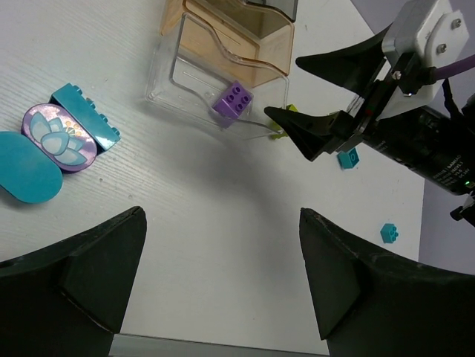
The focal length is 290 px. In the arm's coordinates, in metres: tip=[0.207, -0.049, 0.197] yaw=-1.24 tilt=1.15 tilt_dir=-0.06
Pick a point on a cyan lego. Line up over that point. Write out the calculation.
Cyan lego: pixel (68, 97)
Going straight down, the gripper lands at: (106, 214)
Error right in the image ≈ -0.048 m
Error up in the image ≈ 0.101 m
Image right, in the arm's axes = (cos(yaw), sin(yaw)) = (cos(-1.24), sin(-1.24)) = (0.325, -0.946)
Image up, in the arm's axes = (-sin(yaw), cos(yaw)) = (0.946, 0.325)
Move = error right · image right + error up · image up = -0.048 · (0.325, -0.946) + 0.101 · (0.946, 0.325) = (0.080, 0.078) m
Goal = tip + move = (0.207, -0.049) + (0.080, 0.078) = (0.287, 0.029) m
Length of the move = √(0.080² + 0.078²) = 0.112 m
Lined up already (within 0.02 m)? 0.112 ≥ 0.02, so no
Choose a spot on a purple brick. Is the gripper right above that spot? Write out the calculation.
Purple brick: pixel (236, 98)
Going straight down, the gripper lands at: (106, 214)
Error right in the image ≈ 0.146 m
Error up in the image ≈ 0.152 m
Image right, in the arm's axes = (cos(yaw), sin(yaw)) = (cos(-1.24), sin(-1.24)) = (0.325, -0.946)
Image up, in the arm's axes = (-sin(yaw), cos(yaw)) = (0.946, 0.325)
Move = error right · image right + error up · image up = 0.146 · (0.325, -0.946) + 0.152 · (0.946, 0.325) = (0.191, -0.089) m
Goal = tip + move = (0.207, -0.049) + (0.191, -0.089) = (0.398, -0.138) m
Length of the move = √(0.191² + (-0.089)²) = 0.211 m
Lined up (within 0.02 m)? 0.211 ≥ 0.02, so no
